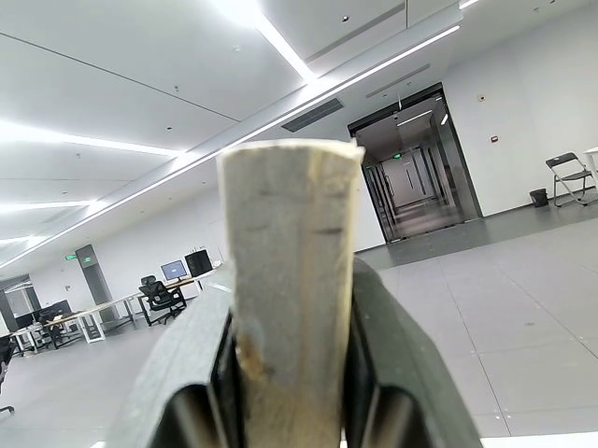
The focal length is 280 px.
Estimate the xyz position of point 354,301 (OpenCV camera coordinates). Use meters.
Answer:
(0.014, 0.015, 0.067)

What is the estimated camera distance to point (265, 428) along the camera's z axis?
6.5 cm

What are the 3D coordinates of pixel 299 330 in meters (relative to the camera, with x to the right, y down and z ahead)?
(0.000, 0.020, 0.062)

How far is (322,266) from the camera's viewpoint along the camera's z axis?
6.0 centimetres

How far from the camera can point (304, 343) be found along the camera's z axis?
0.203 feet

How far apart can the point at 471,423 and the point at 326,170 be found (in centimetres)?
5.3

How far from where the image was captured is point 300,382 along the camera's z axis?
63 millimetres

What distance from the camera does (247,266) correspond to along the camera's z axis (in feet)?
0.198

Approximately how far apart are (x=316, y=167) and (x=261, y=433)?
2.39 inches

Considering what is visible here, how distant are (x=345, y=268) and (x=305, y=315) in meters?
0.013

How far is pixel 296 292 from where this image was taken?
0.199ft

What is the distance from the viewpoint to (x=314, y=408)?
0.064 m

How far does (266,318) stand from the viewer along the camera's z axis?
6.1 cm

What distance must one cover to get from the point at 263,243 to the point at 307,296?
1.5 centimetres

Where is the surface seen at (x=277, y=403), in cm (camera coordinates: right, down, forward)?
(-0.4, 3.7, 6.4)

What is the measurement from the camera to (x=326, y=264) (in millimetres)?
60
